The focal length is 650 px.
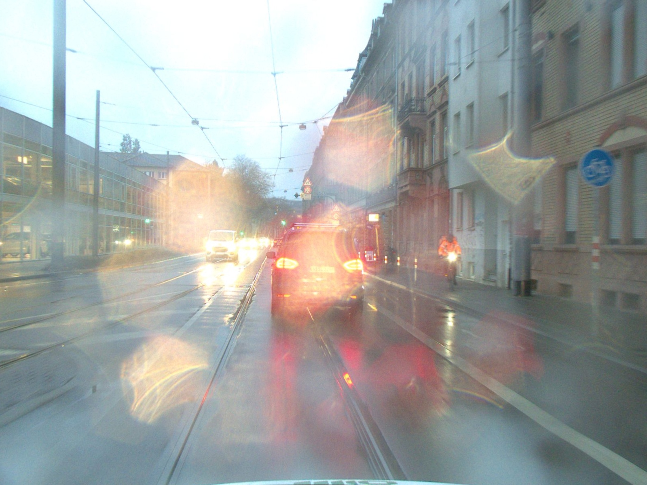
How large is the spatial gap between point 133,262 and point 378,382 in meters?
26.1

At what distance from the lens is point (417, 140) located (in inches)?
1387

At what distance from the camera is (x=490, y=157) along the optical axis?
72.5ft

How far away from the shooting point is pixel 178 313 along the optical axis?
518 inches

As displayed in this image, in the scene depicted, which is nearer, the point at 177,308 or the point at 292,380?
the point at 292,380

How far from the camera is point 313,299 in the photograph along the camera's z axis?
39.0ft

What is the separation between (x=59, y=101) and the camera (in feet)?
89.1

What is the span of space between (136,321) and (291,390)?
9.87 ft

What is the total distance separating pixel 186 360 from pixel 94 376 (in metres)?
1.33

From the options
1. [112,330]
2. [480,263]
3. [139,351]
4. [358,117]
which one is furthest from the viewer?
[358,117]

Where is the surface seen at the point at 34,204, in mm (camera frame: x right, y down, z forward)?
(-14996, -1892, 33668)

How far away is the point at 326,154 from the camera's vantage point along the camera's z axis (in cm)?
5321

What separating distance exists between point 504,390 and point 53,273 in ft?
72.5

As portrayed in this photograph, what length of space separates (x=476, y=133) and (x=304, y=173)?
31565mm

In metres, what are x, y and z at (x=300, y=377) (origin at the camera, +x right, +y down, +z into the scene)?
(-0.41, 2.31, 11.77)

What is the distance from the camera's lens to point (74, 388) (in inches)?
253

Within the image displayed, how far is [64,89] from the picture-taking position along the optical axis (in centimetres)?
2730

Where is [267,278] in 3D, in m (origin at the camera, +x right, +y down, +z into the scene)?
(-1.01, 0.63, 11.87)

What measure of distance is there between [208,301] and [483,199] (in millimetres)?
12018

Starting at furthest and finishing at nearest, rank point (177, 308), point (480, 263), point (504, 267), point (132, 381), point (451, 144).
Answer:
point (451, 144), point (480, 263), point (504, 267), point (177, 308), point (132, 381)

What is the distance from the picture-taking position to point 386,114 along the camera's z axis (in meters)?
45.1

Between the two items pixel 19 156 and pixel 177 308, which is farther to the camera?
pixel 19 156

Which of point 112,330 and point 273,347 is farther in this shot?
point 273,347
